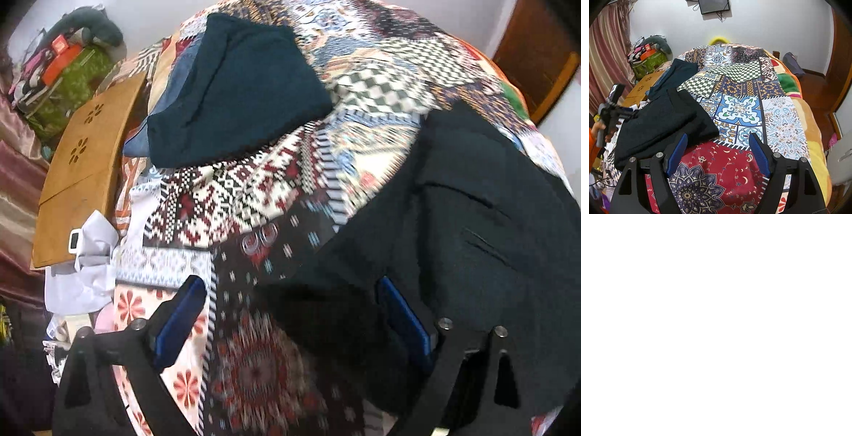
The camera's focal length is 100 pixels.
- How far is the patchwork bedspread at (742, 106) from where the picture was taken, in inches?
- approximately 12.4 inches
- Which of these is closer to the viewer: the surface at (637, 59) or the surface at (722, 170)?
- the surface at (722, 170)
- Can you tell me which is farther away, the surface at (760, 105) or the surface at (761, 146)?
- the surface at (760, 105)
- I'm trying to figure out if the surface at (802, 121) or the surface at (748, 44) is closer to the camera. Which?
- the surface at (802, 121)
